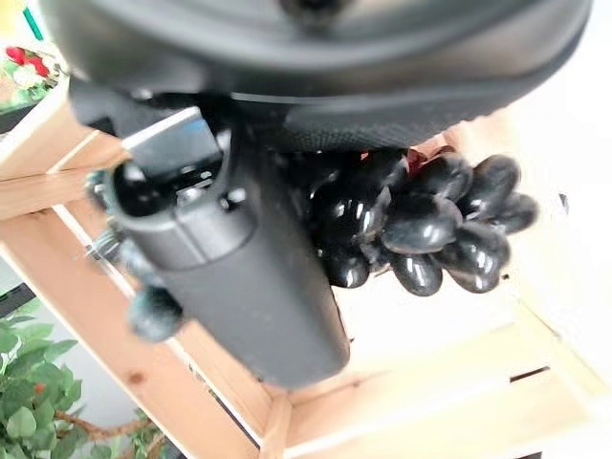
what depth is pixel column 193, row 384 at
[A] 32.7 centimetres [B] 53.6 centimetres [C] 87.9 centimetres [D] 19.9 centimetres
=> A
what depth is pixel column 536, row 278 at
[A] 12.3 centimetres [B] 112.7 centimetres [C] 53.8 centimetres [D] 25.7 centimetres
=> D
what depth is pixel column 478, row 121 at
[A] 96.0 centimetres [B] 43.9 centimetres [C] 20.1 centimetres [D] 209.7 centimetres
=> C
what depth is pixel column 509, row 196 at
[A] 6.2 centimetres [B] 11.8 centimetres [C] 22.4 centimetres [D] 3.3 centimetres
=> B
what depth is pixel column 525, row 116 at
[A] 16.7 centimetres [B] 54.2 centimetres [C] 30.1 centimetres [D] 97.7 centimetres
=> A
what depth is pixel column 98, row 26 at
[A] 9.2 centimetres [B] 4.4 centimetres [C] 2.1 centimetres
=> B
